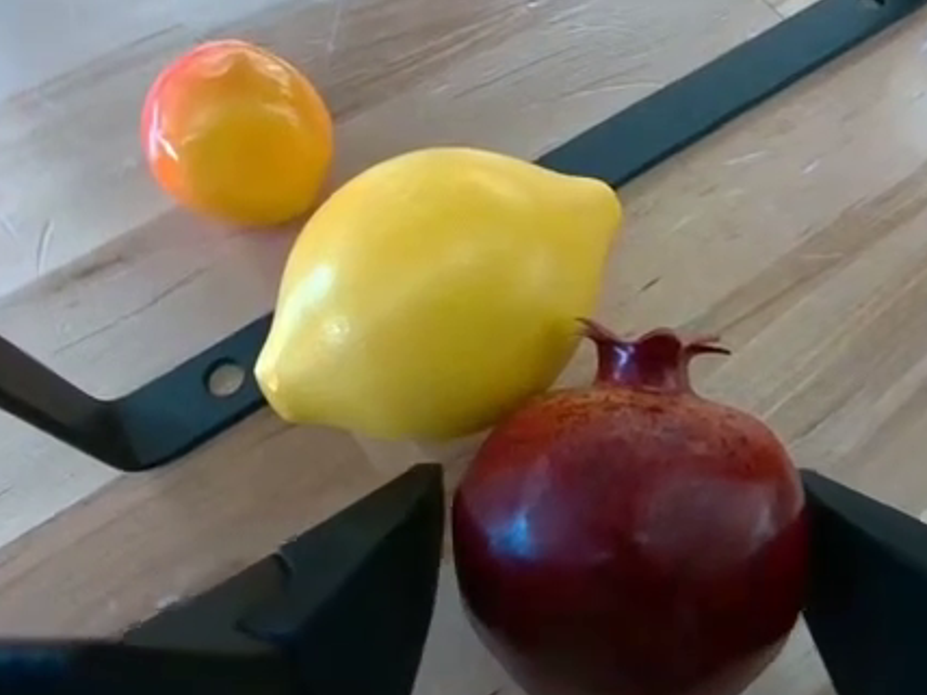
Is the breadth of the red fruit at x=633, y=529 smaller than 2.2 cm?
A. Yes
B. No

B. No

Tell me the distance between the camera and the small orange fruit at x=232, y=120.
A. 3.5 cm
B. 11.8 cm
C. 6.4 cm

B. 11.8 cm

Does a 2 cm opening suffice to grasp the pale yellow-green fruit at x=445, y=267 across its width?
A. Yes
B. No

B. No

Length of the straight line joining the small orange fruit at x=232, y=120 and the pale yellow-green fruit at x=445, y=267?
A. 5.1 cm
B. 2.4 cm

A. 5.1 cm

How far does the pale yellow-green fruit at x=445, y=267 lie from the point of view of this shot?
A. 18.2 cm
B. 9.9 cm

B. 9.9 cm

